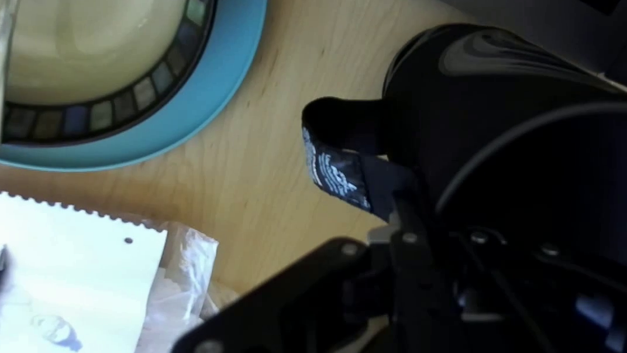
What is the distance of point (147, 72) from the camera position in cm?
25.3

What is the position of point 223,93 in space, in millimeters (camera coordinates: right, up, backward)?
(-59, 55, -290)

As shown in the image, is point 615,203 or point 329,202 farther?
point 329,202

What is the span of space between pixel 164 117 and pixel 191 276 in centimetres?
13.1

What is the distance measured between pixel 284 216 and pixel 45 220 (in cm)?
17.2

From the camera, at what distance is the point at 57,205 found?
1.005 ft

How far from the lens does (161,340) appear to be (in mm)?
381

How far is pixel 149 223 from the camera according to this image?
348 mm

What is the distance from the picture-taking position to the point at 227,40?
274 millimetres

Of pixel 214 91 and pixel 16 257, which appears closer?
pixel 214 91

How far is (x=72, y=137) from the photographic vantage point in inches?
9.64

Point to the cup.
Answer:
[489,94]

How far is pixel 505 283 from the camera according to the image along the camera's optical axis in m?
0.10

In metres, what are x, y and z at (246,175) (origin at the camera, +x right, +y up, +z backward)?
(-0.053, 0.001, -0.346)

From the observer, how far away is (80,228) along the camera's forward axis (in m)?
0.32

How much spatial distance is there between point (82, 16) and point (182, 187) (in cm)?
13.7

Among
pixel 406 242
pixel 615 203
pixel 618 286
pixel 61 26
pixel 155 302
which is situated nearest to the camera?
pixel 618 286

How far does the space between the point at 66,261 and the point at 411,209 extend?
0.29 m
